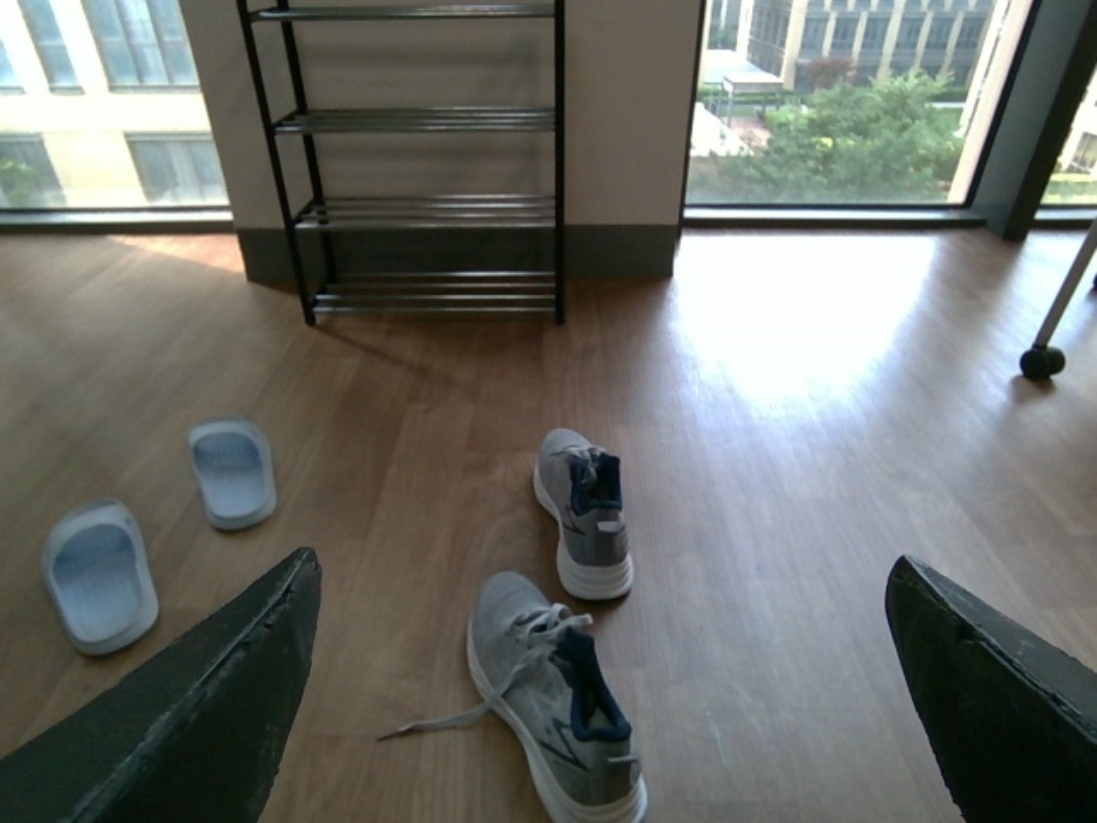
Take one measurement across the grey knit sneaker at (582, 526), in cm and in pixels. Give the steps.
True size ~ 19.3 cm
Endpoints: (571, 430), (591, 599)
Size in the image = sqrt((591 - 571)**2 + (599 - 430)**2) = 170 px
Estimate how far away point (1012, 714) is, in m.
0.076
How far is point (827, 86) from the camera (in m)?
1.602
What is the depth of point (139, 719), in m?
0.065
